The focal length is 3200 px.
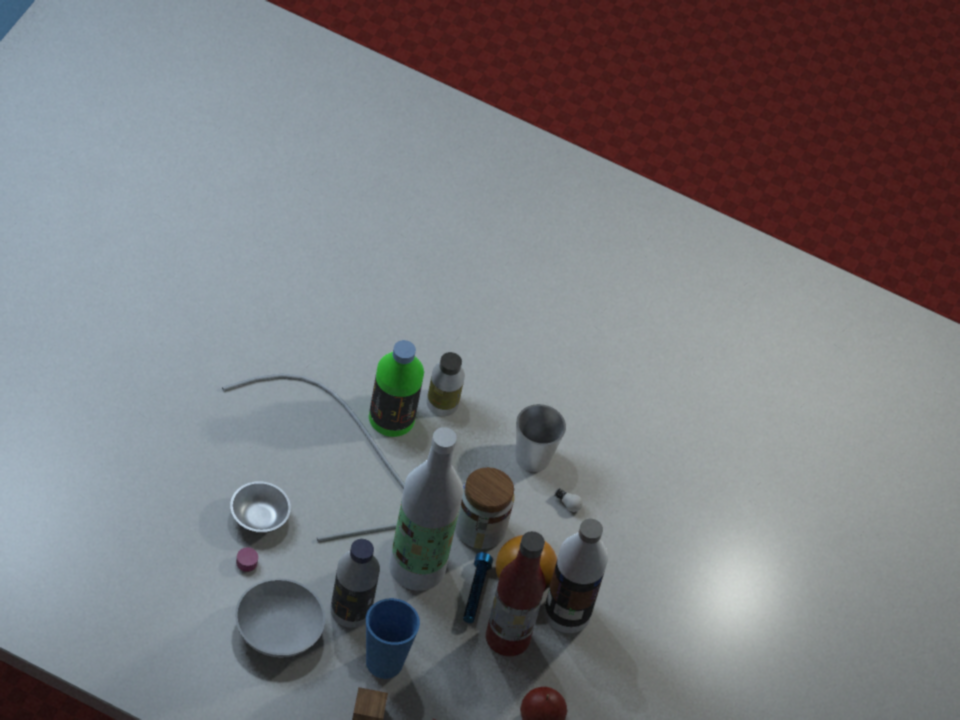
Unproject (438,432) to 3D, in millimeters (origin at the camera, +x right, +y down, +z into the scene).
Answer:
(-52, 91, 4023)

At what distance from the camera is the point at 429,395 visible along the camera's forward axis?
4.397 metres

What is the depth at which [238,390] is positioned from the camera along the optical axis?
439.2 centimetres

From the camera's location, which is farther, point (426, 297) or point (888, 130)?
point (888, 130)

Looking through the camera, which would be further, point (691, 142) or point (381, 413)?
point (691, 142)

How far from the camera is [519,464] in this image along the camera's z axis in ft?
14.356

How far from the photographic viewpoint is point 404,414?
14.242ft

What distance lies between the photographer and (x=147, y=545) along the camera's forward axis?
13.858 ft

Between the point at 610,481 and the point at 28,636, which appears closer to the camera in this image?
the point at 28,636

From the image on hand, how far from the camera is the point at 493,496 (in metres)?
4.219

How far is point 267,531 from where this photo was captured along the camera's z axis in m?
4.231

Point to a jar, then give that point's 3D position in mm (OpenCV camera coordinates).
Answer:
(485, 508), at (7, 195, 4211)

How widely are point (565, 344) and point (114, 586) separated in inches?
29.70

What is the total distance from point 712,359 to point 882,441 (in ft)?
0.871

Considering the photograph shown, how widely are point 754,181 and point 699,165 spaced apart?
106 millimetres

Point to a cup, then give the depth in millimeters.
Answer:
[538,436], 4388 millimeters

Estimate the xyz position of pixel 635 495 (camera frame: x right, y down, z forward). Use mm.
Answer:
(212, 185, 4375)

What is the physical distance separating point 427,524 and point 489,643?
19.8cm

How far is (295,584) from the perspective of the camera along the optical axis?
4.181 metres
